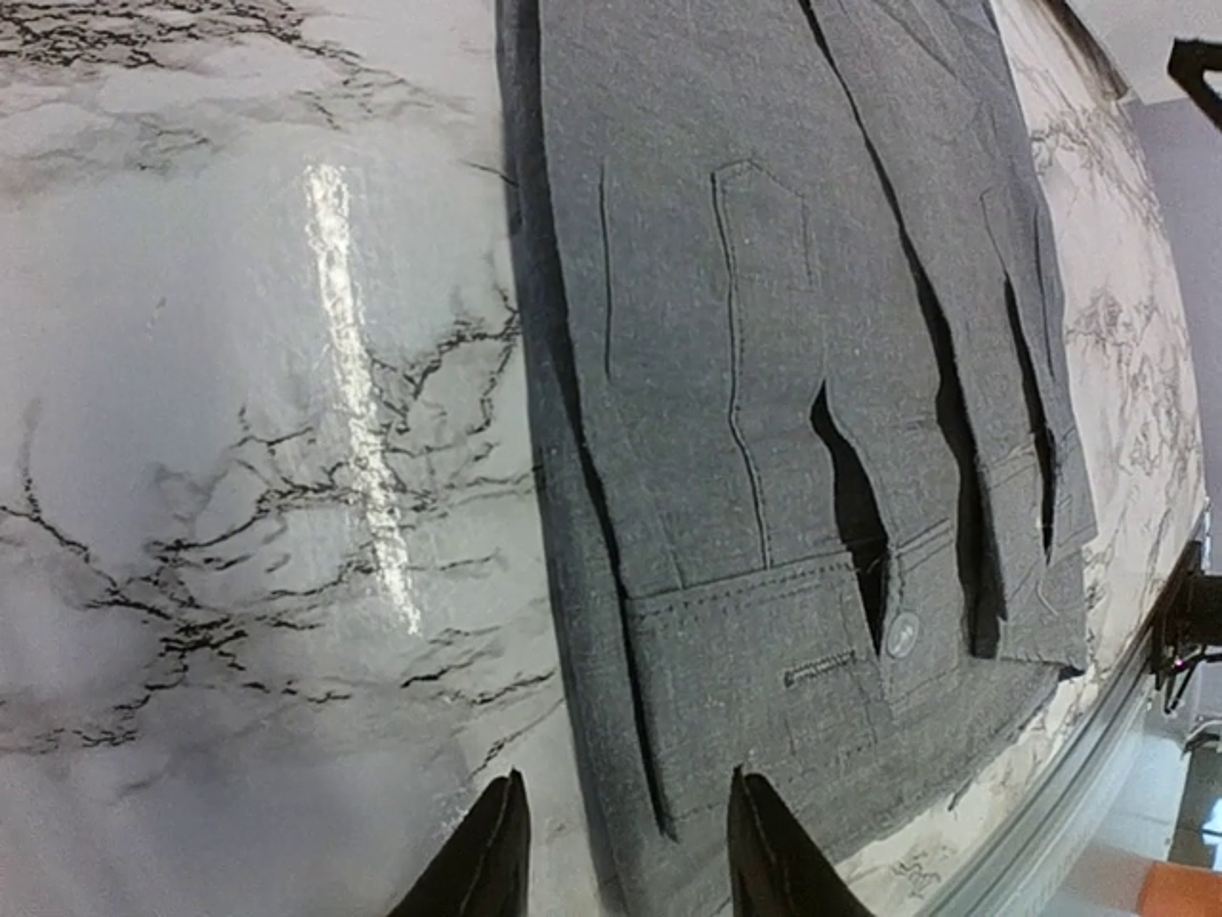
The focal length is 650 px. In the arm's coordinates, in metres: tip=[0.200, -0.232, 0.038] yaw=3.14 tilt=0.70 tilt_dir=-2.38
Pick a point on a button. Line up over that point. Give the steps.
Button: at (902, 635)
Going straight down, the gripper lands at: (546, 744)
Gap right in the picture ≈ 0.091 m
Gap up in the picture ≈ 0.011 m
Picture right, in the arm's axes = (cos(yaw), sin(yaw)) = (cos(3.14), sin(3.14)) = (-1.000, 0.002)
Picture up, in the arm's axes = (-sin(yaw), cos(yaw)) = (-0.002, -1.000)
Move = gap right × picture right + gap up × picture up = 0.091 × (-1.000, 0.002) + 0.011 × (-0.002, -1.000) = (-0.091, -0.011) m
Goal = tip + move = (0.200, -0.232) + (-0.091, -0.011) = (0.109, -0.243) m
Distance to move = √((-0.091)² + (-0.011)²) = 0.092 m
Lined up before the move (within 0.02 m)? 0.092 ≥ 0.02, so no
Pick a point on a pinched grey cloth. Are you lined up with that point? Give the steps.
Pinched grey cloth: at (816, 495)
Going straight down, the gripper lands at: (546, 744)
Gap right in the picture ≈ 0.066 m
Gap up in the picture ≈ 0.048 m
Picture right, in the arm's axes = (cos(yaw), sin(yaw)) = (cos(3.14), sin(3.14)) = (-1.000, 0.002)
Picture up, in the arm's axes = (-sin(yaw), cos(yaw)) = (-0.002, -1.000)
Move = gap right × picture right + gap up × picture up = 0.066 × (-1.000, 0.002) + 0.048 × (-0.002, -1.000) = (-0.066, -0.048) m
Goal = tip + move = (0.200, -0.232) + (-0.066, -0.048) = (0.134, -0.280) m
Distance to move = √((-0.066)² + (-0.048)²) = 0.082 m
Lined up (within 0.02 m)? 0.082 ≥ 0.02, so no
